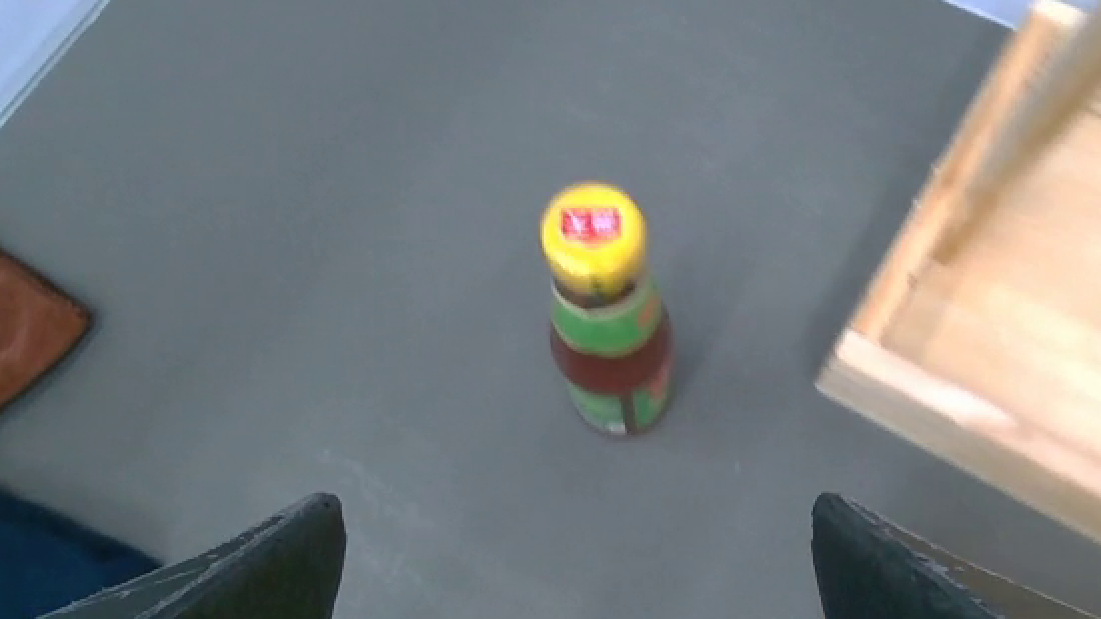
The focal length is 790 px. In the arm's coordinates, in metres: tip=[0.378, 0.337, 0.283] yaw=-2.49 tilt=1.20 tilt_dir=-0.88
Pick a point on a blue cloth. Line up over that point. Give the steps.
Blue cloth: at (26, 560)
Where the gripper would land: (623, 610)
Offset right in the image ≈ -0.308 m
Offset up in the image ≈ 0.022 m
Image right, in the arm's axes = (cos(yaw), sin(yaw)) = (cos(-2.49), sin(-2.49)) = (-0.795, -0.606)
Image up, in the arm's axes = (-sin(yaw), cos(yaw)) = (0.606, -0.795)
Move = offset right × image right + offset up × image up = -0.308 × (-0.795, -0.606) + 0.022 × (0.606, -0.795) = (0.258, 0.169) m
Target = tip + move = (0.378, 0.337) + (0.258, 0.169) = (0.636, 0.506) m
Length of the move = √(0.258² + 0.169²) = 0.308 m
Already lined up (within 0.02 m)? 0.308 ≥ 0.02, so no
